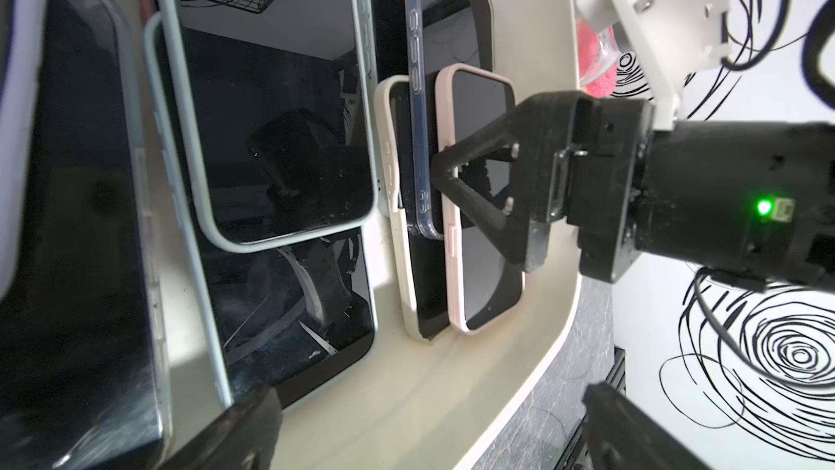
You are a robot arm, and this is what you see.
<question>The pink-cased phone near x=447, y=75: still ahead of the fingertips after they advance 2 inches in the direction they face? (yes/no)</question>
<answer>Yes.</answer>
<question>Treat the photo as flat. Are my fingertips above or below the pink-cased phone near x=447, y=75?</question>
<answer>The fingertips appear below the pink-cased phone near x=447, y=75 in the photo.</answer>
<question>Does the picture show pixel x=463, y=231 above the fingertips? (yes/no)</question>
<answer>Yes.</answer>
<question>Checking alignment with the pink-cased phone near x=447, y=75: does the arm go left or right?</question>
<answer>Right, that's it.</answer>
